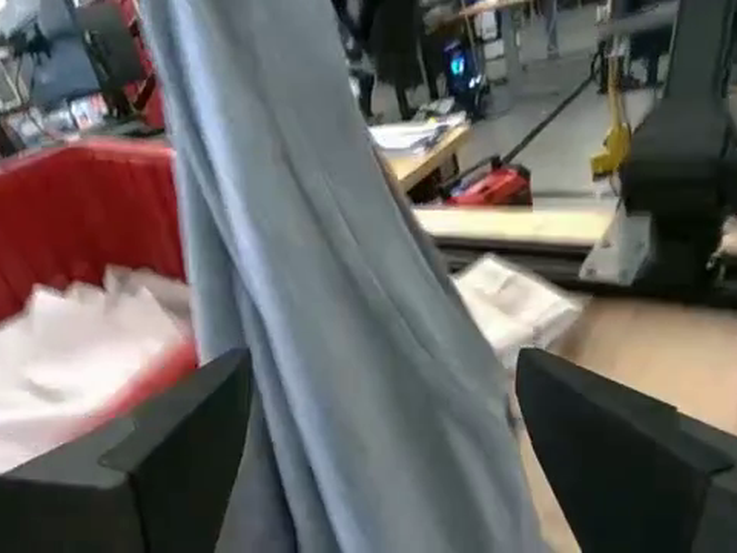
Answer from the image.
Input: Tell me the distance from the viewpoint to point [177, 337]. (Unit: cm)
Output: 50.5 cm
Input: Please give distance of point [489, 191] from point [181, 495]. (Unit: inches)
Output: 76.8 in
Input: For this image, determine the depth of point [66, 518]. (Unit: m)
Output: 0.042 m
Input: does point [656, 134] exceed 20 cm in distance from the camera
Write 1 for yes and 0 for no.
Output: 1
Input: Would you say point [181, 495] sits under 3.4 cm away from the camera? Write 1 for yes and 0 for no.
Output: 0
